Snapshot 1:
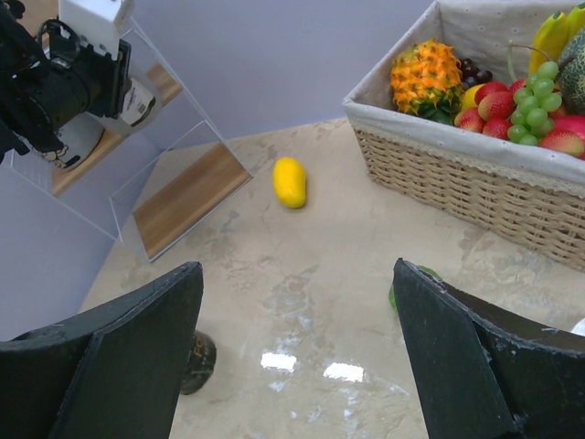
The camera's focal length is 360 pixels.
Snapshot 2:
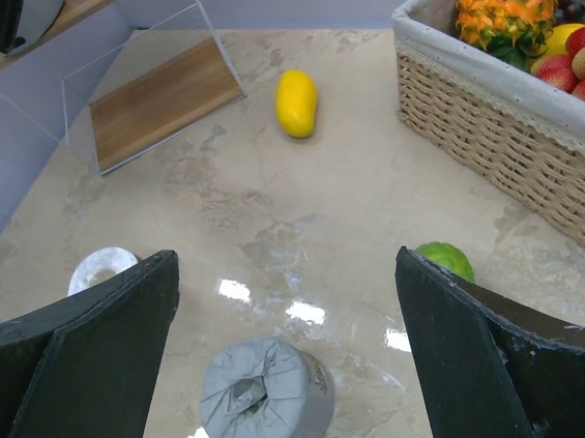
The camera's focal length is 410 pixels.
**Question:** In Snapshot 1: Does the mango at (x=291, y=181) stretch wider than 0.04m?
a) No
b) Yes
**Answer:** b) Yes

